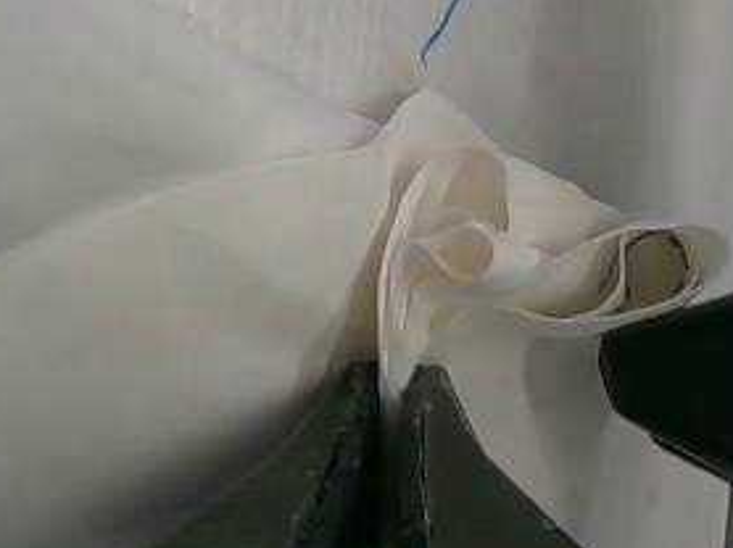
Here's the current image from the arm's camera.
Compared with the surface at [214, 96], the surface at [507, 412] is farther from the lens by 6 centimetres.
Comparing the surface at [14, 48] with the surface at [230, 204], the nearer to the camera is the surface at [14, 48].
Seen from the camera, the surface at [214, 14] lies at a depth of 12 centimetres.
